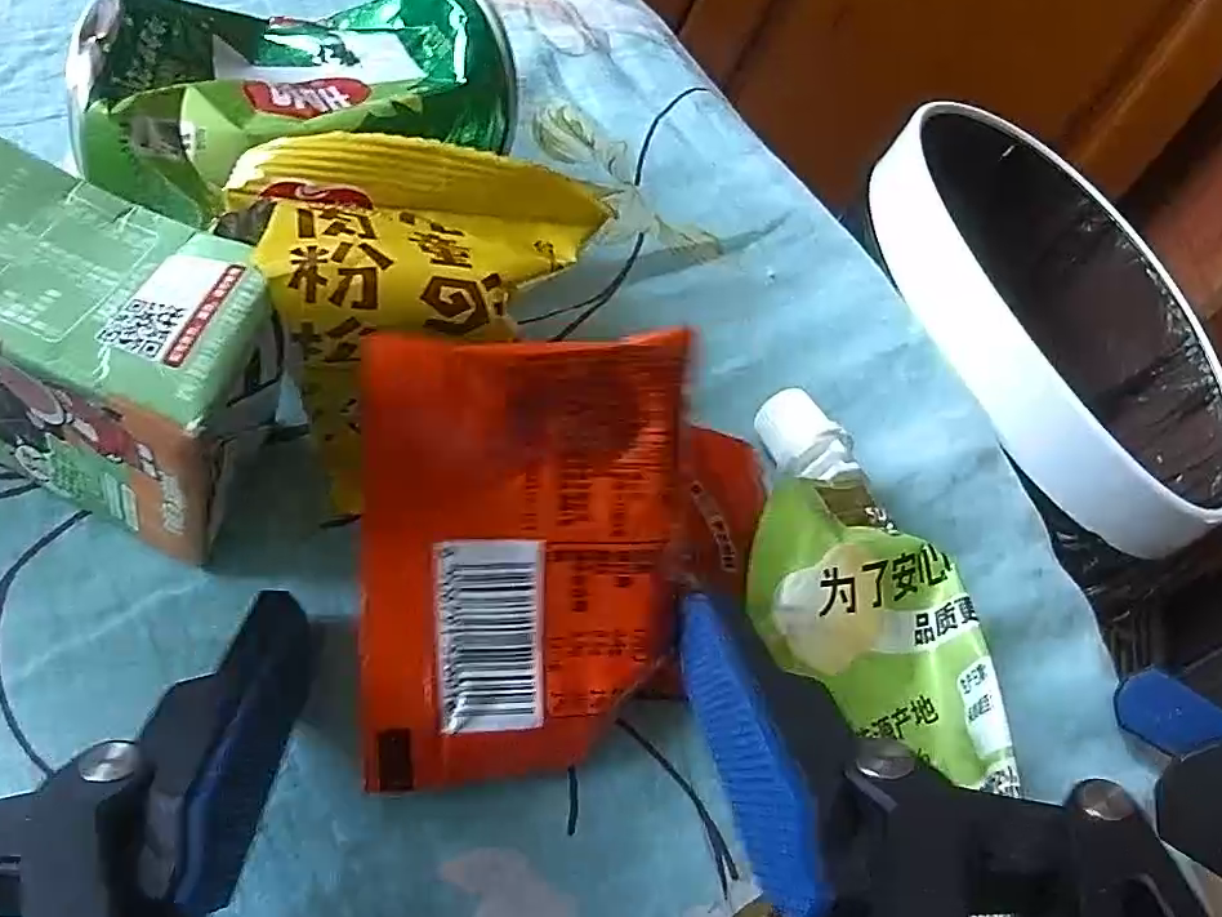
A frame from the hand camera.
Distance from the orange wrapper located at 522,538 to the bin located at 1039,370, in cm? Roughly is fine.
About 17 centimeters apart.

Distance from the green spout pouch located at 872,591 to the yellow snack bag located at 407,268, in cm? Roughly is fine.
About 9 centimeters apart.

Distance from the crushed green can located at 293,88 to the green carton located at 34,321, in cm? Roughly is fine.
About 8 centimeters apart.

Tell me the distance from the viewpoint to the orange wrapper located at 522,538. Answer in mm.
Its depth is about 107 millimeters.

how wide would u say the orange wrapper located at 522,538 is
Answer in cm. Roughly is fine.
Approximately 4 centimeters.

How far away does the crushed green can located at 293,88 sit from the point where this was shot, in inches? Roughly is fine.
It's about 6 inches away.

